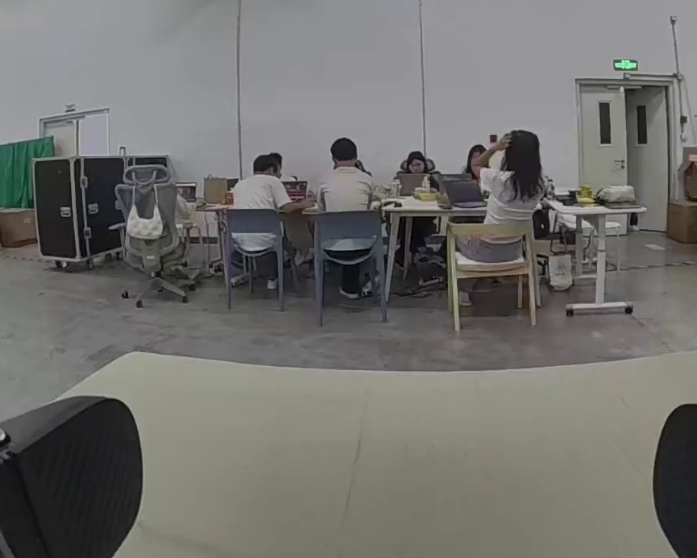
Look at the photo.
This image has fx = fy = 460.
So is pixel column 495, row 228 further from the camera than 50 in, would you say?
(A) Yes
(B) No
A
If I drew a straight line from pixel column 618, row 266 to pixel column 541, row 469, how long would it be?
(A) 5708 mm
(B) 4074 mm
B
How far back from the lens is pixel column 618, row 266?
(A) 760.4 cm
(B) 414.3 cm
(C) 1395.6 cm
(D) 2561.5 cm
B
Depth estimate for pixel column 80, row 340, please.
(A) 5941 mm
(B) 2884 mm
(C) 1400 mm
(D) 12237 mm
B
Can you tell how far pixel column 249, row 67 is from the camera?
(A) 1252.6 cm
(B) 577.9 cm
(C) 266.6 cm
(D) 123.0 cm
B
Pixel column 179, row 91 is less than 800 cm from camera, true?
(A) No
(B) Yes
B
